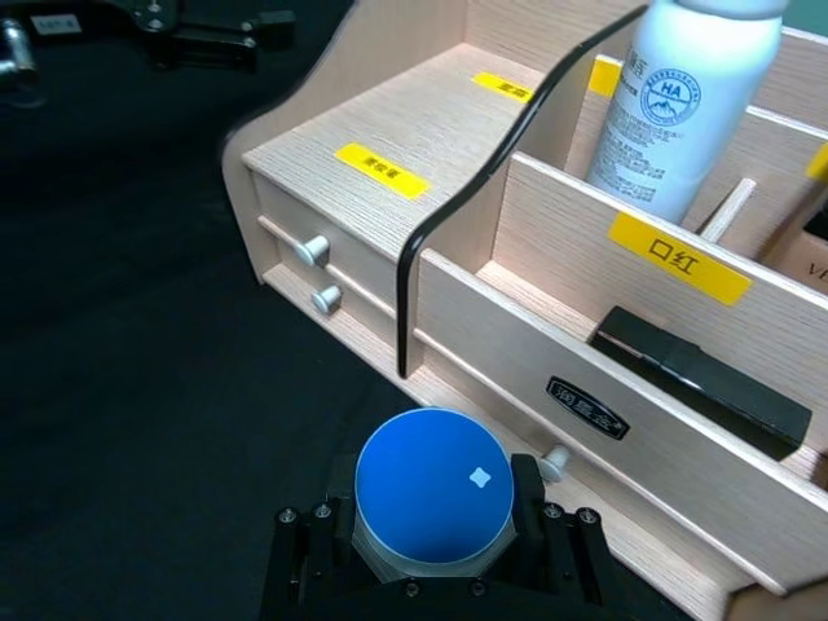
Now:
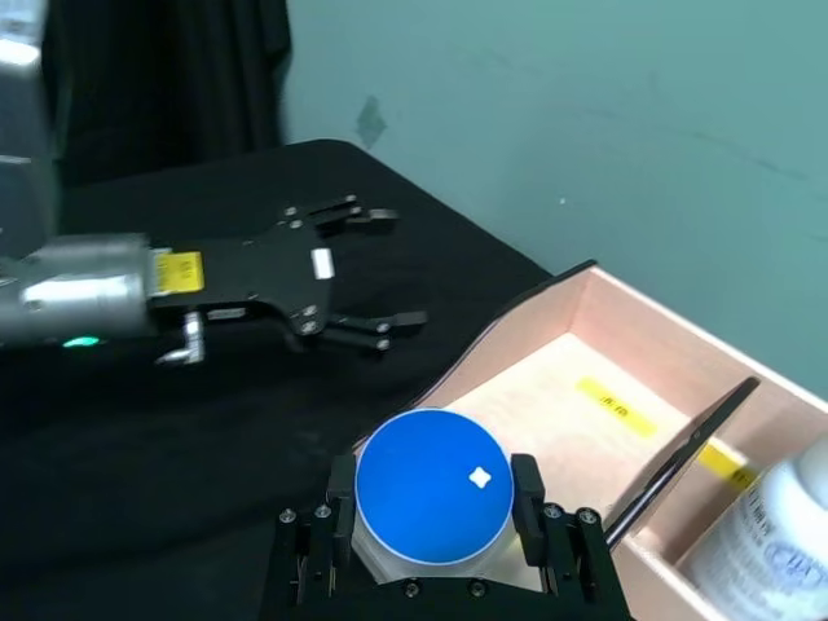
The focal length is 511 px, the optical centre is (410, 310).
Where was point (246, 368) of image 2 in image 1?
[137, 161]
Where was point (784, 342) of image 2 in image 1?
hidden
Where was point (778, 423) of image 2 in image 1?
hidden
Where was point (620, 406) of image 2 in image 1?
[518, 89]
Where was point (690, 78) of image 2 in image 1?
out of view
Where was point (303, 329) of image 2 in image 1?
[150, 27]
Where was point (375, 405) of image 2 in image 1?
hidden
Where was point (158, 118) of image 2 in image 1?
out of view
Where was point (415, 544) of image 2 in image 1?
moved
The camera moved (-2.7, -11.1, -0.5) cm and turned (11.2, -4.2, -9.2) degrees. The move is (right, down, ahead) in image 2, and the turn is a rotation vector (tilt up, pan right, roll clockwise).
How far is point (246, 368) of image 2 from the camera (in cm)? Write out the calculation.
In image 1: (137, 161)
Lens distortion: small
Without the rotation = (137, 161) rotated by (-11.2, 4.2, 9.2) degrees = (211, 232)
Disparity in y = 232 - 368 = -136 px
Pixels from centre = 232 - 310 = -78 px
Depth = (focal length × move down - pixels from centre × move ahead) / disparity = (511 × (-11.1) - (-78) × (-0.5)) / (-136) = (-5672.1 - 39) / (-136) = -5711.1 / (-136) = 42.0 cm
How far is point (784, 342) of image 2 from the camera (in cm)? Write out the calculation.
In image 1: hidden, so can't triangulate
Depth ≈ 39.6 cm
